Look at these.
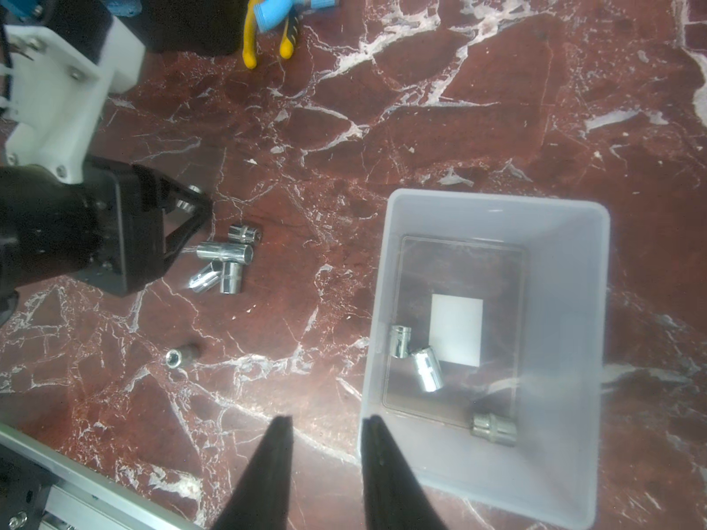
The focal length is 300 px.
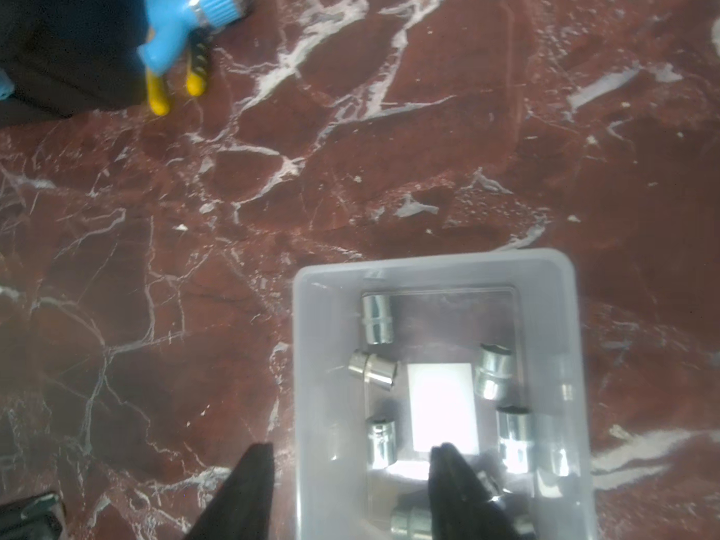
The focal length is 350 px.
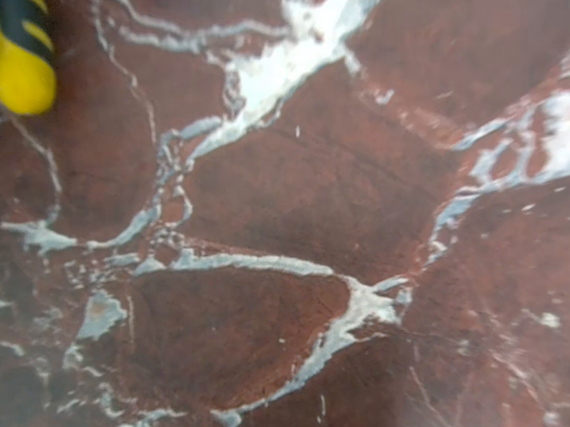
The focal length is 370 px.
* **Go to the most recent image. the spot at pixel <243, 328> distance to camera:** 10 centimeters.
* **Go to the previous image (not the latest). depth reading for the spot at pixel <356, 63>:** 23 centimeters.
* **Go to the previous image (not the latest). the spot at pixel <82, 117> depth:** 31 centimeters.
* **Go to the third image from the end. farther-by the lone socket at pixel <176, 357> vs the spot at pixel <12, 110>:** 11 centimeters.
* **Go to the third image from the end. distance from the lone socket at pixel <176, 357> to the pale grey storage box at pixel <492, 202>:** 26 centimeters.
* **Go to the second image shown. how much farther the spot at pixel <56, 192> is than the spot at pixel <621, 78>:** 13 centimeters.
